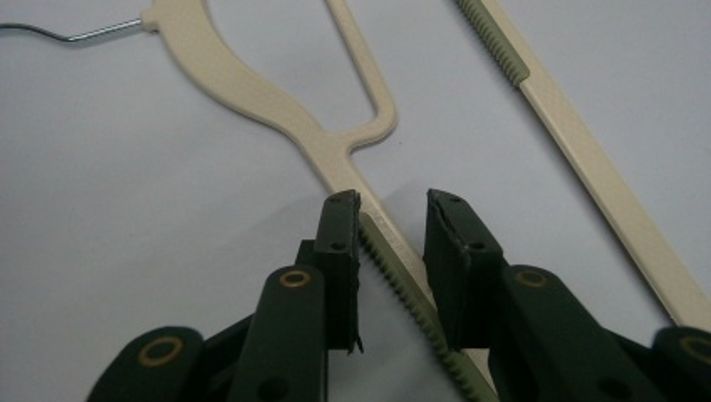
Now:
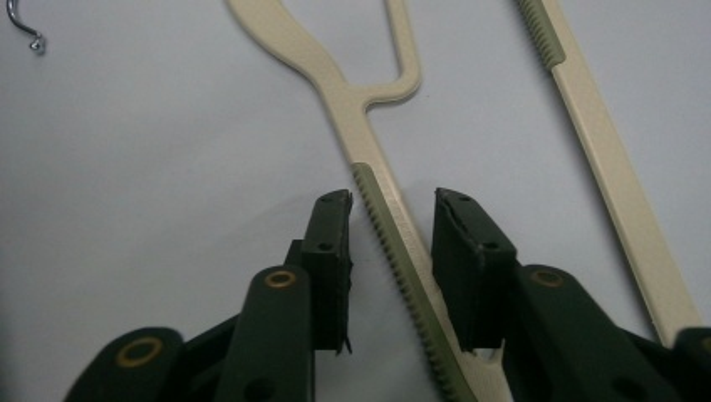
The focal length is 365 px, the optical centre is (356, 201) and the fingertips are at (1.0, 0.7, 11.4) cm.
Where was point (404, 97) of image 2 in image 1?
[385, 135]
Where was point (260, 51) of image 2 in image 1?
[224, 109]
